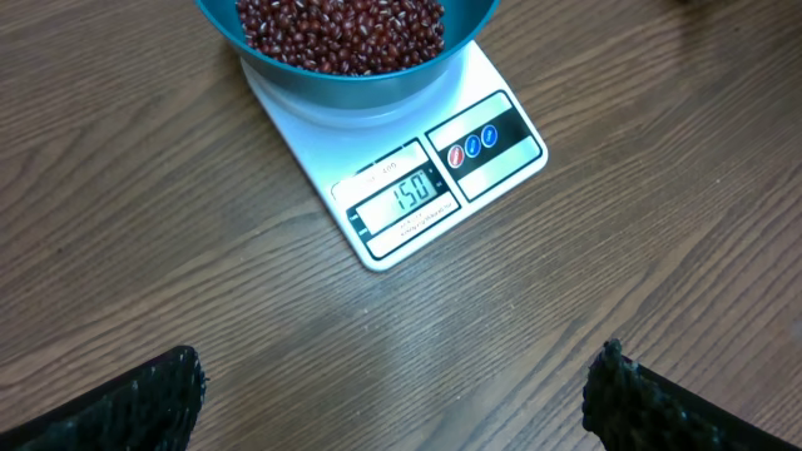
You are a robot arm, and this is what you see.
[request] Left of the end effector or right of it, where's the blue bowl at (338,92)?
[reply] Going by the photo, left.
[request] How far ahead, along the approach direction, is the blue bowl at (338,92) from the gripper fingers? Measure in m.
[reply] Looks like 0.143 meters.
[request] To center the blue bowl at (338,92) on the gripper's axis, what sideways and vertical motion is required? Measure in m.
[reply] The gripper should go 0.032 meters to the left and 0.043 meters up.
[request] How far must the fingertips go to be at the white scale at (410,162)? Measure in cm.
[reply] roughly 18.8 centimeters
